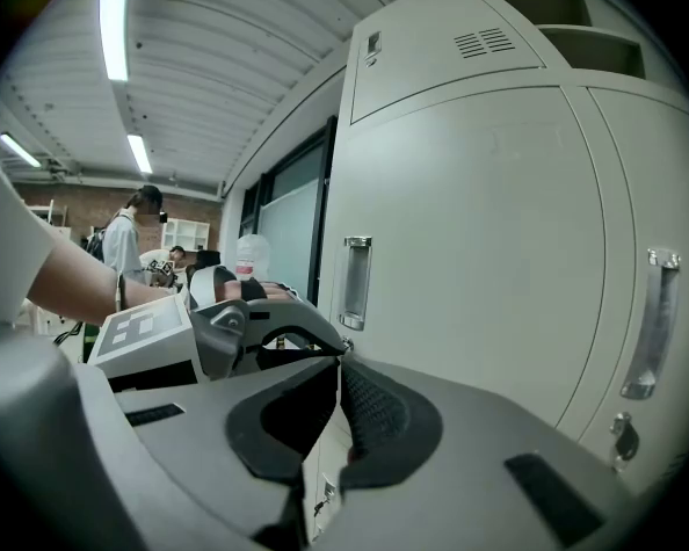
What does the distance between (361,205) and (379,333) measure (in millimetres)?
149

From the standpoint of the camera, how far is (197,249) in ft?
10.909

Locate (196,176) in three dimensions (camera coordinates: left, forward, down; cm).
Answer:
(332.4, 289.7, -220.9)

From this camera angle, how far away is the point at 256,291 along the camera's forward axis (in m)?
0.127

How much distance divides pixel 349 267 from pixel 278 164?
2744mm

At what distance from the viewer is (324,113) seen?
1.293 metres

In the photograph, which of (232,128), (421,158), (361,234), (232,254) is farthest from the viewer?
(232,254)

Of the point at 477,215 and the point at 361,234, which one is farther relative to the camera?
the point at 361,234

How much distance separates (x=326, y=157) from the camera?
135.7cm

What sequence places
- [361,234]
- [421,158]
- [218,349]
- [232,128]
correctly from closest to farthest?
[218,349], [421,158], [361,234], [232,128]

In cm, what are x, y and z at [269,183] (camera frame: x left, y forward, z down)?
(123.9, 256.9, -152.2)

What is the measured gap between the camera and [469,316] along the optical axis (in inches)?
4.84

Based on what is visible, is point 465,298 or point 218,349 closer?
point 218,349

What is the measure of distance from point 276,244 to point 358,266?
7.037 ft

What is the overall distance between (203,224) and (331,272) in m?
4.682

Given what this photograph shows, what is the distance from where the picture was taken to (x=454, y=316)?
0.131m

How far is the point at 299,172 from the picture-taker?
6.390ft

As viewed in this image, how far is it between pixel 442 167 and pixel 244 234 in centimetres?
378.6

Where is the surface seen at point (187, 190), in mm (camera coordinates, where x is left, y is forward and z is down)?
(3579, 2926, -1916)

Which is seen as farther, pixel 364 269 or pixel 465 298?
pixel 364 269

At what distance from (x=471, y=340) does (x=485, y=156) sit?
0.154 meters

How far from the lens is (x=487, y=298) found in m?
0.114

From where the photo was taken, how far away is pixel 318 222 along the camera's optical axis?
1.396 metres
